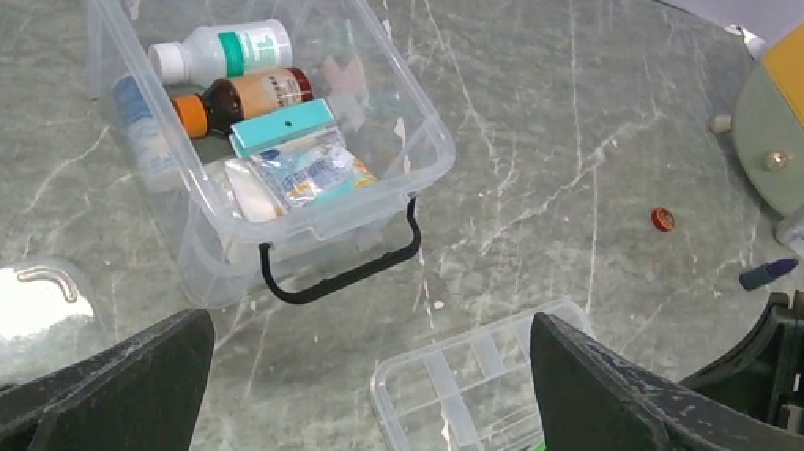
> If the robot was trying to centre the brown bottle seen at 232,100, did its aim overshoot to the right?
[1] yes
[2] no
[1] yes
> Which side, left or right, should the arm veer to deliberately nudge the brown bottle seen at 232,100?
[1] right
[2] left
[2] left
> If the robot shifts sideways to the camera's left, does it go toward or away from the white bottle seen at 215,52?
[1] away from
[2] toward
[2] toward
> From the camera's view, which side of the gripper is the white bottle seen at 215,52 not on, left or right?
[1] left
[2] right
[2] right
